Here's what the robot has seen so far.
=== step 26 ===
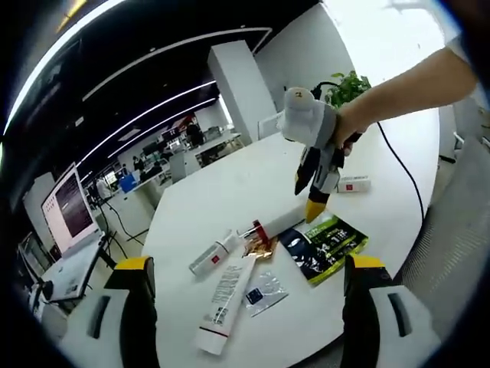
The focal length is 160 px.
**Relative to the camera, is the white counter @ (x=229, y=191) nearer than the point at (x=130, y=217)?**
yes

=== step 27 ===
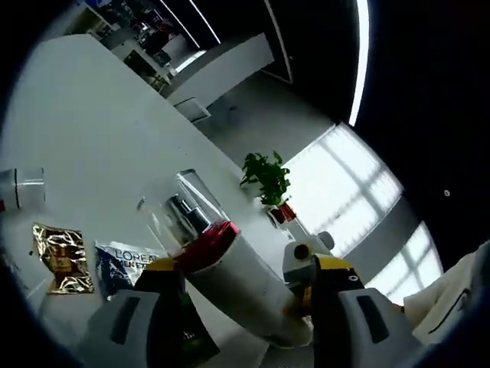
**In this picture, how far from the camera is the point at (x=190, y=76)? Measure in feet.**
6.8

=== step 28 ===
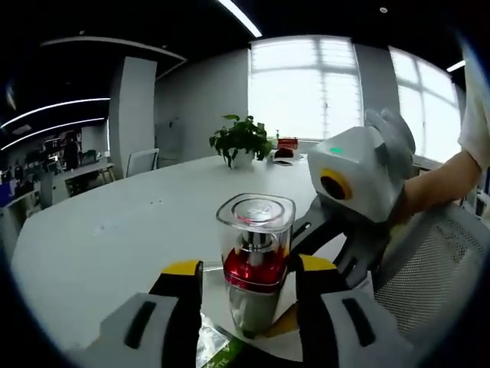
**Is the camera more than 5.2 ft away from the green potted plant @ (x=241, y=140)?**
no

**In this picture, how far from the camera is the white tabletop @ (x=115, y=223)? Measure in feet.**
1.1

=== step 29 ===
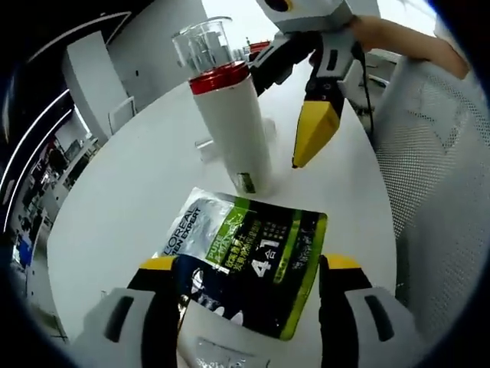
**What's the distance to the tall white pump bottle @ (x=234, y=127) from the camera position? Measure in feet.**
0.4

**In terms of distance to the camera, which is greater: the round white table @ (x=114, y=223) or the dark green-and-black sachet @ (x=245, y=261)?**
round white table

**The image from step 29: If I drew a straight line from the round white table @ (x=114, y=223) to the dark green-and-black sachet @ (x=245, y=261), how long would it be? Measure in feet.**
0.8

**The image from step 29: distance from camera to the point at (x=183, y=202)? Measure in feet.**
0.6

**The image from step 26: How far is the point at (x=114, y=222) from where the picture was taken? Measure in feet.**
6.5

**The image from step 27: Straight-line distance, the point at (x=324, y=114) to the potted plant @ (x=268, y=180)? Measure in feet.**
8.2

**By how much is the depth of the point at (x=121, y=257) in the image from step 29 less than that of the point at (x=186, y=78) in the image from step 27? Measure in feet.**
6.4

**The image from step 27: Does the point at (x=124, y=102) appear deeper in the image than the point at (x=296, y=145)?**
no

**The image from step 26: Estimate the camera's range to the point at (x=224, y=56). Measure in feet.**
7.5

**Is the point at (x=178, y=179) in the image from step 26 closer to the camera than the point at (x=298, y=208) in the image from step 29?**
no

